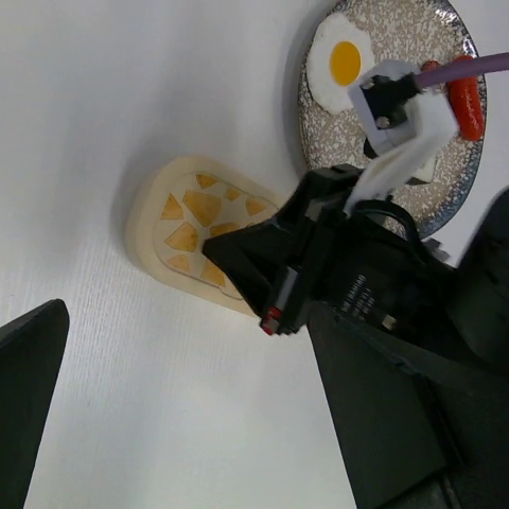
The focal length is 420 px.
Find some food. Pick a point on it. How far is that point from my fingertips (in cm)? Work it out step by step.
Where the fingertips would meet: pixel (190, 312), depth ≈ 14.9 cm
Food: pixel (340, 52), depth ≈ 38.7 cm
Ahead = object depth − fingertip depth = 38.7 − 14.9 = 23.8 cm
Right of the fingertips ≈ 13.9 cm
Down from the fingertips ≈ -21.4 cm
Distance = √(ahead² + right² + down²) = √(23.8² + 13.9² + (-21.4)²) = 34.9 cm
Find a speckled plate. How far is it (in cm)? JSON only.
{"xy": [411, 31], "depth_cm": 44.1}
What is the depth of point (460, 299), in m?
0.159
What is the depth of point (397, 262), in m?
0.203
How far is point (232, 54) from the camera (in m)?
0.367
